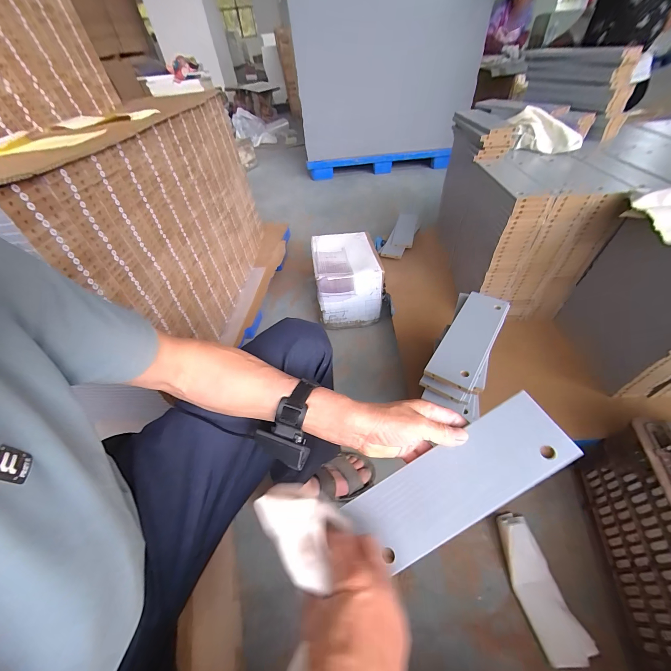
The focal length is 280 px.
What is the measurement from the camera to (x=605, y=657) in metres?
0.49

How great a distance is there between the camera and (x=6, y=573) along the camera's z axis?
0.16 metres

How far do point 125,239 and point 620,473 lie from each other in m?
1.08

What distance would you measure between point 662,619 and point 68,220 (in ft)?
3.67

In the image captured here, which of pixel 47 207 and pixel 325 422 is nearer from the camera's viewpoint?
pixel 325 422

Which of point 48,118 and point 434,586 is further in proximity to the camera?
point 48,118

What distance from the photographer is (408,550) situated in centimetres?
31.0

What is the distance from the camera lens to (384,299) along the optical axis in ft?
3.40

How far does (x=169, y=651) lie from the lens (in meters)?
0.32

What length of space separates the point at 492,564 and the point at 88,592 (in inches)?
27.60

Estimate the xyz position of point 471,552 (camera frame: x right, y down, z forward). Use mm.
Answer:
(289, 462, 607)

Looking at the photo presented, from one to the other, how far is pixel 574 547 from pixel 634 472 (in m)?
0.20

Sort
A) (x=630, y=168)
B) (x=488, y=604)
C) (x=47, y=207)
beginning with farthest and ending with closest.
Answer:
(x=630, y=168) > (x=488, y=604) > (x=47, y=207)

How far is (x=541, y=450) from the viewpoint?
0.32 m

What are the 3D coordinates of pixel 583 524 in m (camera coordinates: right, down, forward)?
(0.544, 0.414, 0.626)

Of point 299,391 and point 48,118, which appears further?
point 48,118

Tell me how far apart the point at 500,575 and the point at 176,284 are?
0.96 m

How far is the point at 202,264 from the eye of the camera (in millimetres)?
816

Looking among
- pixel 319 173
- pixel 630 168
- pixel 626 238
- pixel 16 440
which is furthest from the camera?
pixel 319 173

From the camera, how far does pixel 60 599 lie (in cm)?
18.7

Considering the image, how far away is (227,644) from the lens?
460 millimetres

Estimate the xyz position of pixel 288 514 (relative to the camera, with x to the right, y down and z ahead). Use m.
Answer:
(-0.047, 0.181, 0.288)

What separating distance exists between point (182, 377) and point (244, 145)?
2493 millimetres
